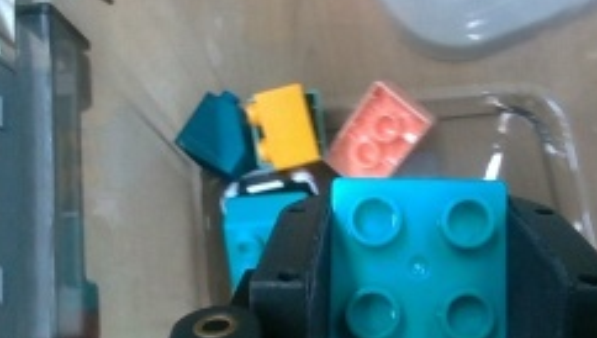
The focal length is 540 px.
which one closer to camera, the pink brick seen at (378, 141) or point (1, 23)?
The pink brick seen at (378, 141) is in front.
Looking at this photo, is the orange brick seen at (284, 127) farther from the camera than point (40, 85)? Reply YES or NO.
YES
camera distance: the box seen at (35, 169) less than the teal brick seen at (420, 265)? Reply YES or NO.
NO
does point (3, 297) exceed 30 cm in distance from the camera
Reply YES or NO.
NO
